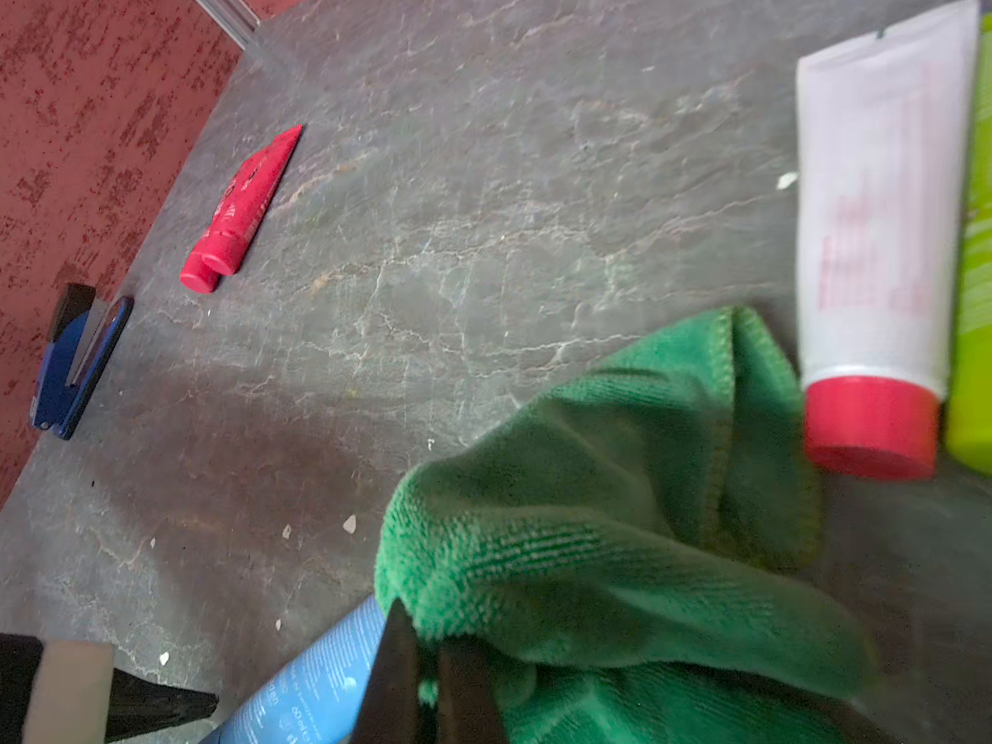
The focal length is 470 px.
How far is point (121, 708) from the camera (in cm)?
19.5
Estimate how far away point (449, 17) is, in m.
0.37
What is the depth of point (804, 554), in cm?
14.0
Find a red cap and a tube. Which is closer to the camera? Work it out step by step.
Red cap: pixel (870, 433), depth ≈ 12.3 cm
Tube: pixel (888, 87), depth ≈ 16.1 cm
Depths: 12.3 < 16.1
Closer: red cap
